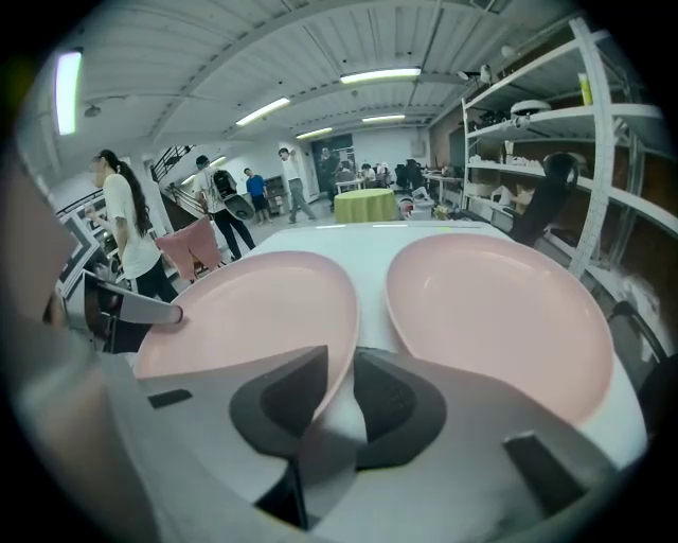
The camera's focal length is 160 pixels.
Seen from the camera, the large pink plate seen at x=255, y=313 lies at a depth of 15 centimetres.
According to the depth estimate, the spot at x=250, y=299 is 16 centimetres from the camera.
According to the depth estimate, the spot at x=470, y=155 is 162 centimetres from the camera.
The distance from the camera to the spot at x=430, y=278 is 18 centimetres.
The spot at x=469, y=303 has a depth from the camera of 14 centimetres.
